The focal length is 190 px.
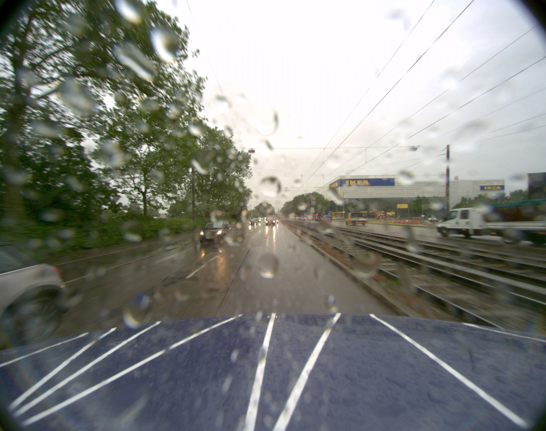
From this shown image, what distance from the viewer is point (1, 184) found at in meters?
8.16

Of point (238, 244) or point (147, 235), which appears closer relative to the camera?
point (238, 244)

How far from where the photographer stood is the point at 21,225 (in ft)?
26.2

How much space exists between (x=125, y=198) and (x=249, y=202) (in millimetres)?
42123

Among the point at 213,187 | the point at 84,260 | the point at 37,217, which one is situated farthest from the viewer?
the point at 213,187

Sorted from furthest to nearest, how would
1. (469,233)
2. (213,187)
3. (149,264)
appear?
(213,187), (469,233), (149,264)

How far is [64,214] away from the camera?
995 cm

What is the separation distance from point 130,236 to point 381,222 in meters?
44.5

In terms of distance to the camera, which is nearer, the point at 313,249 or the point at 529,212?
the point at 313,249

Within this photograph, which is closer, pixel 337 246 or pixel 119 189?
pixel 337 246

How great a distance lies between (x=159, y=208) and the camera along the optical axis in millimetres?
17141

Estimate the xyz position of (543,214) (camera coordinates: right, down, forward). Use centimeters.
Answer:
(1317, -15, 937)

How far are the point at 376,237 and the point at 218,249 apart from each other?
37.2 ft

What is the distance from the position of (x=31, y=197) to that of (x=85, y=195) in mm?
2041

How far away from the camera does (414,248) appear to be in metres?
10.0

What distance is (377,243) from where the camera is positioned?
1138cm

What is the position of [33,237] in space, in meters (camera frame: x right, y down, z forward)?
(-9.94, 0.83, 7.92)

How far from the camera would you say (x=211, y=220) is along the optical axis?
31734mm

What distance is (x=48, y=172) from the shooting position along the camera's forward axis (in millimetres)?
9386

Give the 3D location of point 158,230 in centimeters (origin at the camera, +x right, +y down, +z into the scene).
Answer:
(-962, 107, 1594)

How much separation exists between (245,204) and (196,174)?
28.9m

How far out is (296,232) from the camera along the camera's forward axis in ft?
63.7

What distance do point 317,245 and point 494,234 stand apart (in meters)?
11.4
